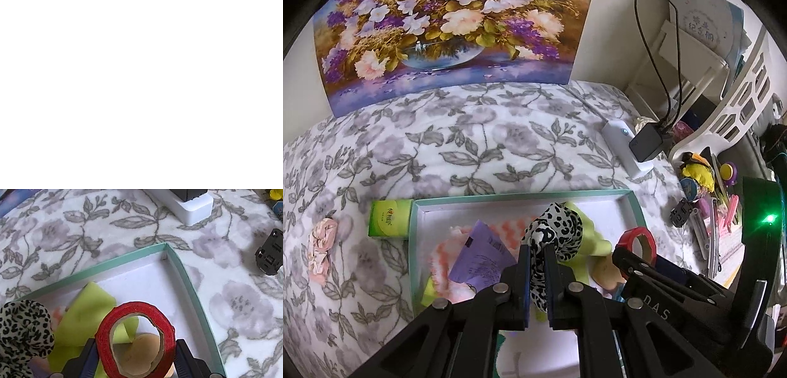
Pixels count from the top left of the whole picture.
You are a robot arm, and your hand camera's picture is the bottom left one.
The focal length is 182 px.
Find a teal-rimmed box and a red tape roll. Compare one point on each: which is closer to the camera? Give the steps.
Teal-rimmed box: pixel (193, 290), depth ≈ 16.1 cm
Red tape roll: pixel (131, 311), depth ≈ 11.7 cm
Compare the depths: 11.7 < 16.1
Answer: red tape roll
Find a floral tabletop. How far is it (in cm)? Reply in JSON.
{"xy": [249, 323], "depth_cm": 16.5}
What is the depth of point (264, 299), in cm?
16.9
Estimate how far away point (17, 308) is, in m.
0.121
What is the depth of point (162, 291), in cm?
19.4
